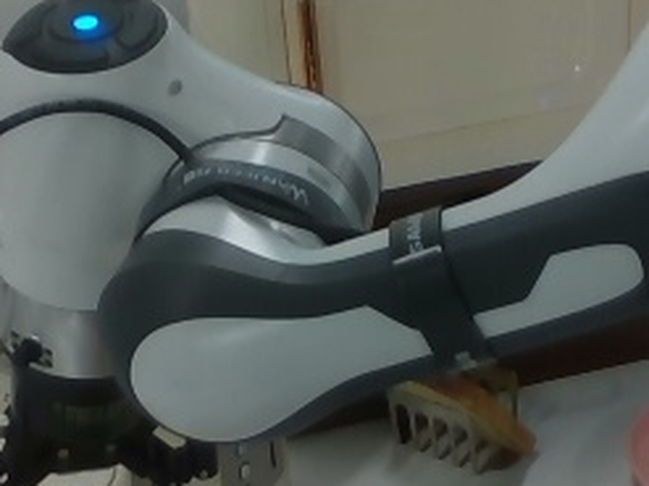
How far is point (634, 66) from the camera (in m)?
0.611
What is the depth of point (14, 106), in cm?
68.0
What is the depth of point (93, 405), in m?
0.802
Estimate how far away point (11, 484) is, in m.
0.862
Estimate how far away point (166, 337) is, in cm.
62.9
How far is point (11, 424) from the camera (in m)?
0.842
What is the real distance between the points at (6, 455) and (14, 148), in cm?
24.0
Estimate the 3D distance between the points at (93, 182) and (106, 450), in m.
0.208
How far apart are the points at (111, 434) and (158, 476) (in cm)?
7.9
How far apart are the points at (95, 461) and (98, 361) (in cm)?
11.8
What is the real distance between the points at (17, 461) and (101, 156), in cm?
25.0
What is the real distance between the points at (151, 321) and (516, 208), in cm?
15.0
